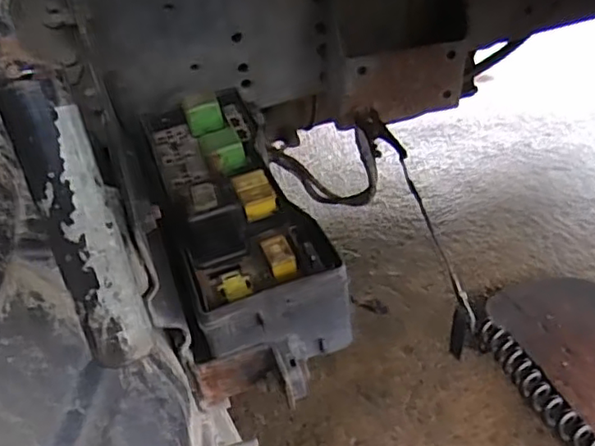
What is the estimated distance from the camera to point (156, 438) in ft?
1.00

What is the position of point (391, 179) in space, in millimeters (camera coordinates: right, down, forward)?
(232, -109, 1553)

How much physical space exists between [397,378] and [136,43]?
0.66m

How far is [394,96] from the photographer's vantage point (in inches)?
26.23

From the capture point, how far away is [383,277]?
4.008 feet

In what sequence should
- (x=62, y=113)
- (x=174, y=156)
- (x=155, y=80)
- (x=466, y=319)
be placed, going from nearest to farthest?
(x=62, y=113) < (x=174, y=156) < (x=466, y=319) < (x=155, y=80)

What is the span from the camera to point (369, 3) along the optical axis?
2.102 feet

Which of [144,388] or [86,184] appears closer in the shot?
[86,184]

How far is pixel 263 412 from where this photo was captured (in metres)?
0.97

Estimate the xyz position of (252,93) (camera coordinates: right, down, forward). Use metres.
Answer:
(-0.046, -0.133, 0.654)

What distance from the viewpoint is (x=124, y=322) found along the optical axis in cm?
20.8

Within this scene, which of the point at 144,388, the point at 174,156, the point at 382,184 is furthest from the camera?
the point at 382,184

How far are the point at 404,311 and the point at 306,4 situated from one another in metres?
0.64

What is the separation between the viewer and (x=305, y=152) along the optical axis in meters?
1.70

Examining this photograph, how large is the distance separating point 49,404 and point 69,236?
9.5cm

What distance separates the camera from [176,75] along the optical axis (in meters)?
0.62

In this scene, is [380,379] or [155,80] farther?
[380,379]

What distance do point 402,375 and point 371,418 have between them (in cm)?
9.4

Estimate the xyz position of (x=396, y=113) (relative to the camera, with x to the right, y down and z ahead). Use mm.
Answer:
(109, -120, 689)

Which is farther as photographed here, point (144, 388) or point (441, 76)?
point (441, 76)

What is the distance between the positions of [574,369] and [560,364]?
2.5cm

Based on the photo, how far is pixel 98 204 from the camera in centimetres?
19.8
